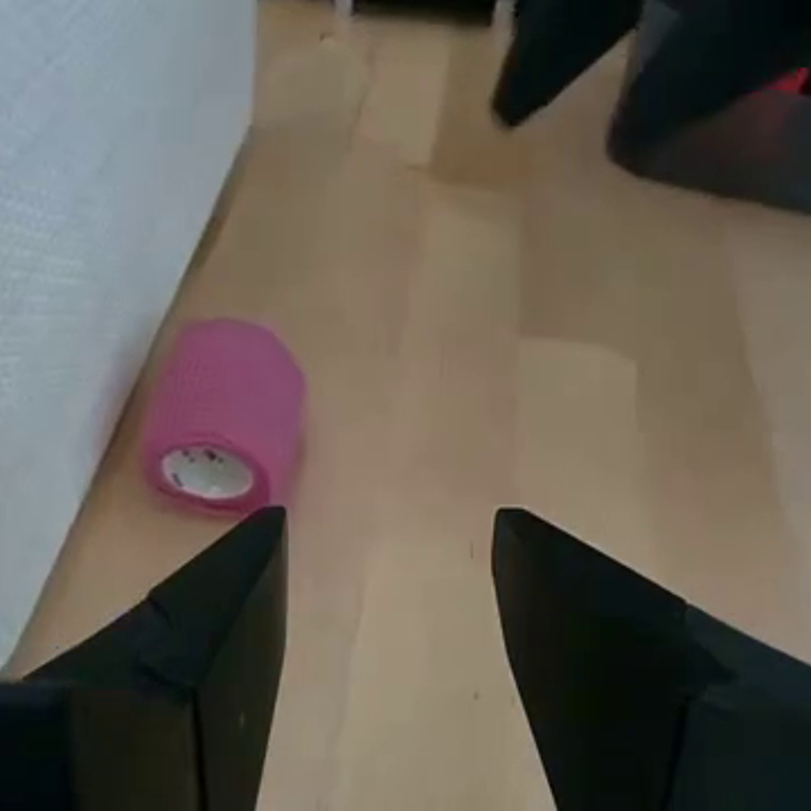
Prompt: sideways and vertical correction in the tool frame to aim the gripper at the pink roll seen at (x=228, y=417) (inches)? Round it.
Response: left by 2 inches, down by 1 inch

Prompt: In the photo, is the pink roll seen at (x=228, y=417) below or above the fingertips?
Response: above

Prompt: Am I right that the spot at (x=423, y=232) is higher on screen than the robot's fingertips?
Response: yes

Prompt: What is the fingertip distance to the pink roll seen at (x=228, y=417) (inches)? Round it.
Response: 5 inches

